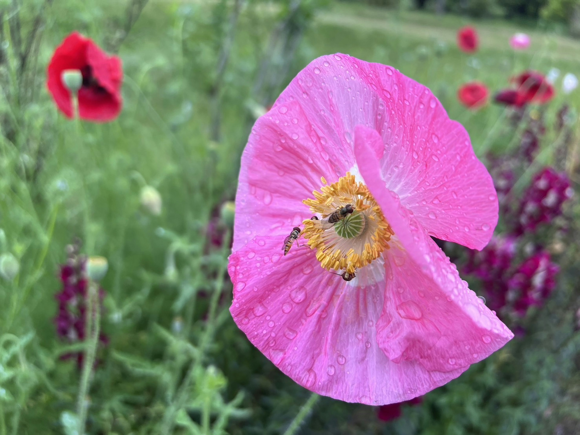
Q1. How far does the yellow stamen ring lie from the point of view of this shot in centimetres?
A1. 15.5

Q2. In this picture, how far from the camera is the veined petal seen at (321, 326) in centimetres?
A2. 15.7

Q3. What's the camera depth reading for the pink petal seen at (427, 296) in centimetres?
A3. 14.4

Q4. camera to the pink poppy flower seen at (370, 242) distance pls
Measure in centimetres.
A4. 15.8

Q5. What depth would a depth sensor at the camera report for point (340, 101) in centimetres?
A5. 15.2

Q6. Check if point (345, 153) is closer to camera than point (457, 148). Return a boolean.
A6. False

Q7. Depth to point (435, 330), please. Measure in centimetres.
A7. 14.1

